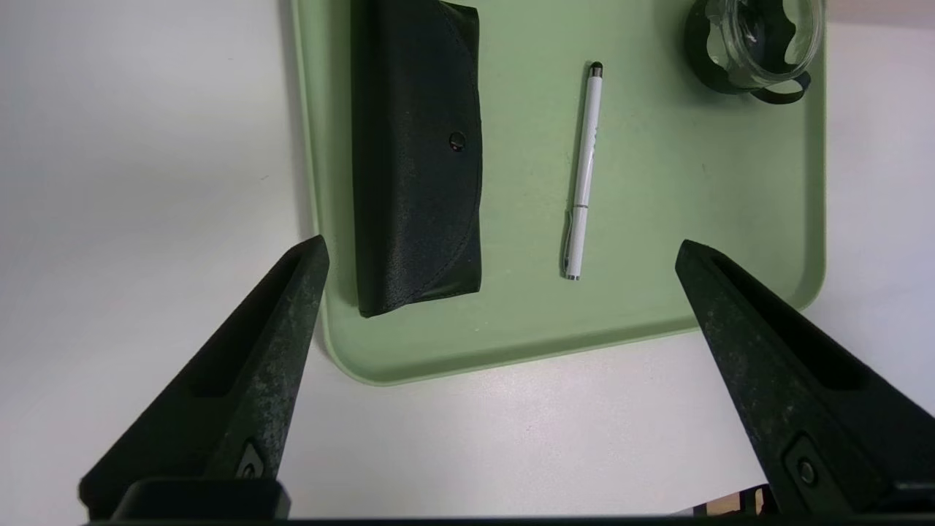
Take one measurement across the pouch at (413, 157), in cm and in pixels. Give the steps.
Real span ≈ 6.8 cm
Edges: (352, 159), (482, 156)
Span in pixels = √((482 − 352)² + (159 − 156)²) = 130 px
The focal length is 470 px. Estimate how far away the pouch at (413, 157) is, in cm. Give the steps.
Distance = focal length × real span / span in pixels = 470 × 6.8 / 130 = 24.6 cm
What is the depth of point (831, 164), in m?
0.383
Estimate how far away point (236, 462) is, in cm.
7.0
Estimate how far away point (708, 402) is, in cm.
35.3
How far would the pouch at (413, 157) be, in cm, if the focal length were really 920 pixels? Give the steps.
Distance = focal length × real span / span in pixels = 920 × 6.8 / 130 = 48.1 cm
